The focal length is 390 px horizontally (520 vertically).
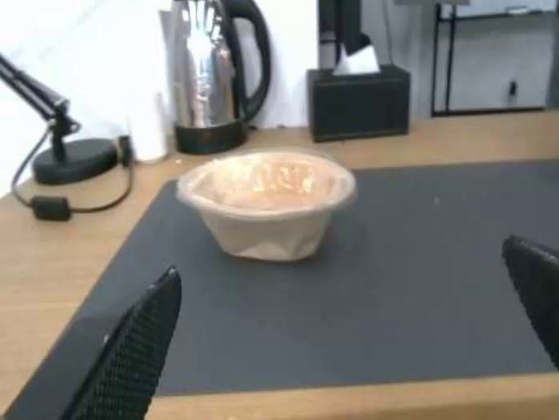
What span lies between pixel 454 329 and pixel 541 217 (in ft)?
0.801

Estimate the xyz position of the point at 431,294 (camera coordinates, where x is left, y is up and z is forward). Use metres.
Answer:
(-0.150, -0.063, 0.372)

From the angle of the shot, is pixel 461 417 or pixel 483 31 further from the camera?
pixel 483 31

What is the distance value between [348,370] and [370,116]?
545mm

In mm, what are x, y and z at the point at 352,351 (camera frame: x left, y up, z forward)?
(-61, -88, 316)

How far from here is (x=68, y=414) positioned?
7.3cm

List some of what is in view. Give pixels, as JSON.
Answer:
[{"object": "shallow beige bowl", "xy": [266, 202]}]

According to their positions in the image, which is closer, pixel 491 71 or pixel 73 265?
pixel 73 265

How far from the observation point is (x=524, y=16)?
2.790 metres

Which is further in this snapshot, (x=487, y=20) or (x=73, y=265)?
(x=487, y=20)

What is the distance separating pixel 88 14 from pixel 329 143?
1.799 ft

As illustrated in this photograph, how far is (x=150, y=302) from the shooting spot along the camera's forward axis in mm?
103

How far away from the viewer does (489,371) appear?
11.34 inches

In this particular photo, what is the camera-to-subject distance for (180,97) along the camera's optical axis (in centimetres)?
75.4

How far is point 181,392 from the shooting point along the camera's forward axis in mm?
294

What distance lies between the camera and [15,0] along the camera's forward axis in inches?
33.62

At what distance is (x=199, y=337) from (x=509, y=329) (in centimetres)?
27.2

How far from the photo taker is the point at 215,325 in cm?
35.5
